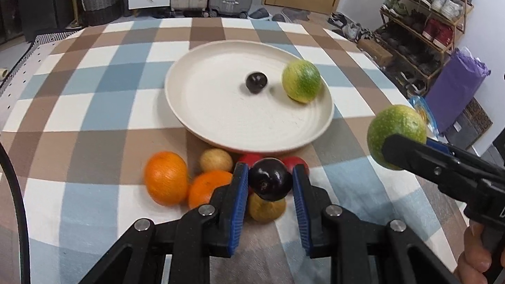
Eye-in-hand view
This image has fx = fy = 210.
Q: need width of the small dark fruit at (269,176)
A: 2.7 centimeters.
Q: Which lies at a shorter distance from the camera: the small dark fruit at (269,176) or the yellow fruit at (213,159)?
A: The small dark fruit.
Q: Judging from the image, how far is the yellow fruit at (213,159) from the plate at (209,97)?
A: 11.0 centimeters.
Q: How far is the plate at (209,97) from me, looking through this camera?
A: 27.2 centimeters.
